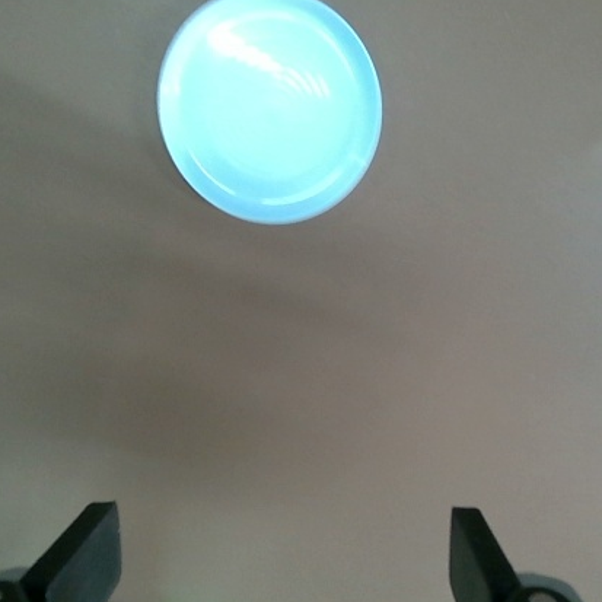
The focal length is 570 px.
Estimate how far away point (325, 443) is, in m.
0.624
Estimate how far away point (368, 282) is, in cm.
56.0
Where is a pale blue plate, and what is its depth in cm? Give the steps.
Pixel: (270, 95)
Edge pixels: (186, 21), (352, 187)
Span in pixels = √((352 - 186)² + (187 - 21)²) = 235 px
Actual span ≈ 19.0 cm
Distance from the camera = focal length · actual span / span in pixels = 570 · 19.0 / 235 = 46.1 cm
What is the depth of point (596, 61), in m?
0.517
